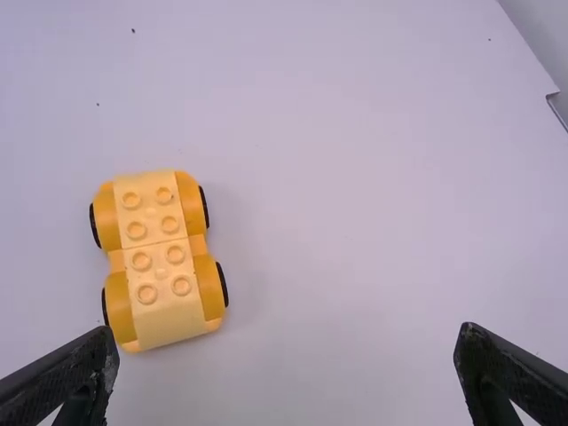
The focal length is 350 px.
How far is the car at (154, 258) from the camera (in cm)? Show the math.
Actual span ≈ 8.7 cm
Endpoints: (133, 175), (175, 341)
Apparent span = √((175 − 133)² + (341 − 175)²) = 171 px
Distance from the camera = focal length × actual span ÷ apparent span = 350 × 8.7 ÷ 171 = 17.8 cm
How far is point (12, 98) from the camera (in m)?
0.22
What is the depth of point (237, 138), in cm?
24.8
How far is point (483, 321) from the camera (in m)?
0.24
